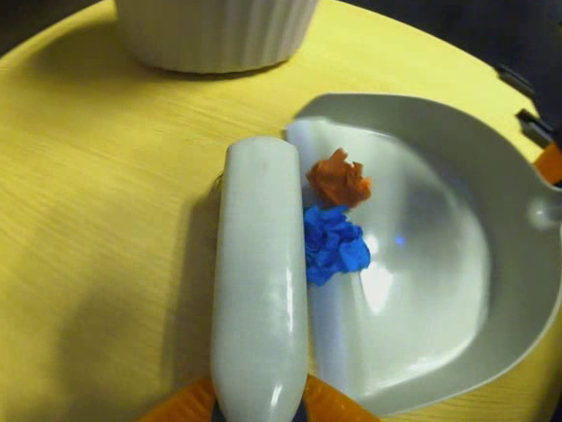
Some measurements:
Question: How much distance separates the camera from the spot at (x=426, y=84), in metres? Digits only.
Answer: 0.261

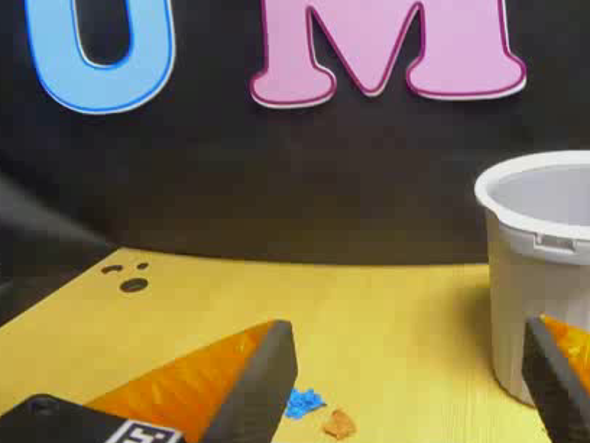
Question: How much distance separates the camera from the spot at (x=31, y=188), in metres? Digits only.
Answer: 0.753

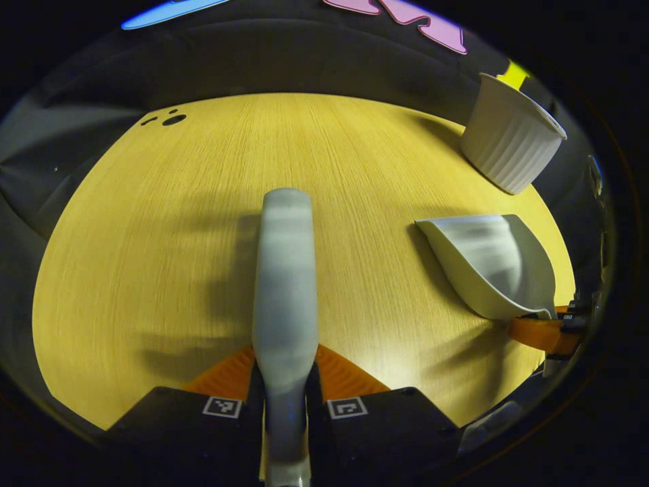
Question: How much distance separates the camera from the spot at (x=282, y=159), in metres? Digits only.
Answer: 0.254

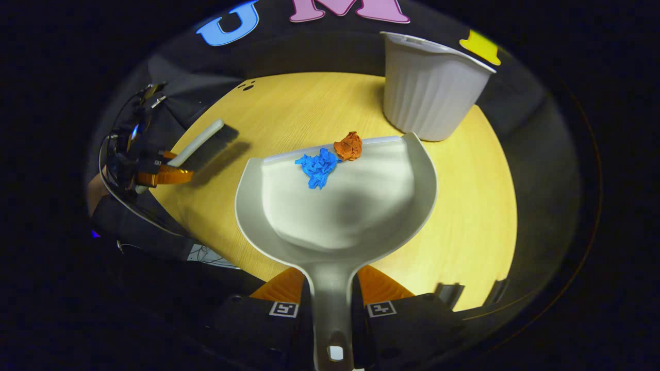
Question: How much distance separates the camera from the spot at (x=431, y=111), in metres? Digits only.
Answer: 0.184

